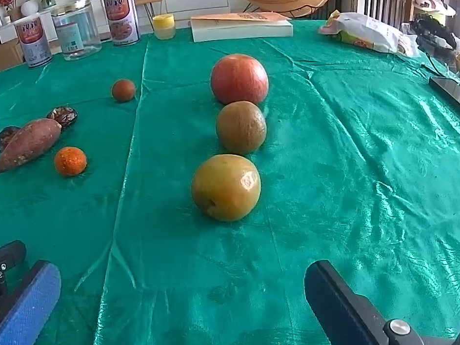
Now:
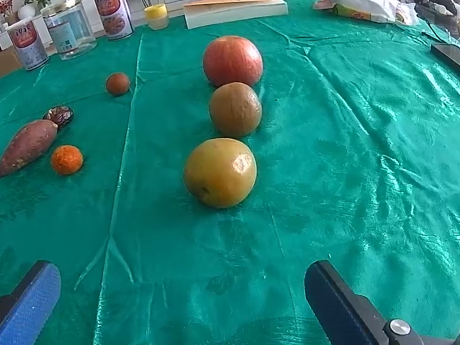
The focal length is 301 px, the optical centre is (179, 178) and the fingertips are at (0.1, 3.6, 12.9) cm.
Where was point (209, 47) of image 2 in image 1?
[218, 64]
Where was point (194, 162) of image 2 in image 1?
[203, 175]
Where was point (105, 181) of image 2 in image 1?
[108, 185]
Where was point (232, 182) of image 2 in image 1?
[239, 197]
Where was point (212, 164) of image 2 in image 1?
[221, 178]
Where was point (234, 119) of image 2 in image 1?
[240, 136]
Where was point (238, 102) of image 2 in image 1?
[245, 121]
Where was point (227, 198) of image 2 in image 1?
[232, 212]
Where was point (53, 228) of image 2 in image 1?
[53, 228]
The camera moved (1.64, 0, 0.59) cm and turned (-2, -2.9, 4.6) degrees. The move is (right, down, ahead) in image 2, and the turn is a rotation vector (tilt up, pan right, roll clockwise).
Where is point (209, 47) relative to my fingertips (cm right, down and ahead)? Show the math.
In image 1: (218, 64)
Lens distortion: noticeable, but triangulation still works here
With the camera's turn undone = (218, 64) rotated by (2, 2.9, -4.6) degrees = (224, 47)
Disparity in x = 224 - 209 = 15 px
Pixels from centre = 224 - 179 = 45 px
Depth = (focal length * move right - pixels from centre * move ahead) / disparity = (301 * 1.64 - 45 * 0.59) / 15 = (493.64 - 26.55) / 15 = 467.09 / 15 = 31.1 cm
Right of the camera: about 3.3 cm
Down from the camera: about -14.6 cm
From the fingertips = (right, down, depth) - fingertips = (3.3, -14.6, 31.1) - (0.1, 3.6, 12.9) = (3.2, -18.2, 18.2) cm
Between the fingers? no
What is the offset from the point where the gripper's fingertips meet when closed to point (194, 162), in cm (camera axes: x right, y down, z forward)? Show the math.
In image 1: (203, 175)
Lens distortion: small
With the camera's turn undone = (203, 175) rotated by (2, 2.9, -4.6) degrees = (218, 162)
Disparity in x = 218 - 194 = 24 px
Pixels from centre = 218 - 179 = 39 px
Depth = (focal length * move right - pixels from centre * move ahead) / disparity = (301 * 1.64 - 39 * 0.59) / 24 = (493.64 - 23.01) / 24 = 470.63 / 24 = 19.6 cm
Right of the camera = (x - centre x) * depth / focal length = (194 - 179) * 19.6 / 301 = 1.0 cm
Down from the camera = (y - centre y) * depth / focal length = (162 - 178) * 19.6 / 301 = -1.0 cm
From the fingertips = (right, down, depth) - fingertips = (1.0, -1.0, 19.6) - (0.1, 3.6, 12.9) = (0.9, -4.6, 6.7) cm
Between the fingers? no
